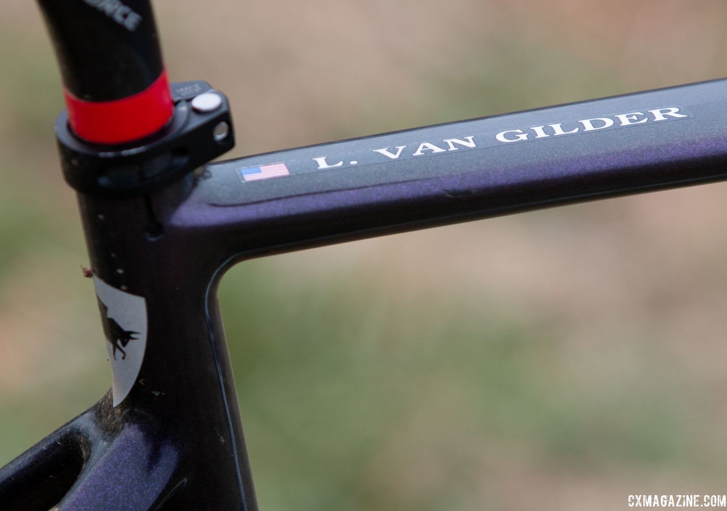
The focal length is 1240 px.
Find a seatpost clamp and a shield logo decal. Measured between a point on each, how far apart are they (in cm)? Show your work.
Seatpost clamp: at (151, 152), depth ≈ 31.8 cm
Shield logo decal: at (122, 334), depth ≈ 35.8 cm
Difference in the image plane ≈ 5.2 cm
Depth difference = 35.8 − 31.8 = 4.0 cm
Distance = √(difference in the image plane² + depth difference²) = √(5.2² + 4.0²) = 6.6 cm
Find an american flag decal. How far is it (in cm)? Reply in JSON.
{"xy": [264, 171], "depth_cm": 35.2}
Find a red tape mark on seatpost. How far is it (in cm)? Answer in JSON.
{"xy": [121, 114], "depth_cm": 31.4}
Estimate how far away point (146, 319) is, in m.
0.351
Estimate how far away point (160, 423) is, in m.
0.370
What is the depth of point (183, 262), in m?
0.345
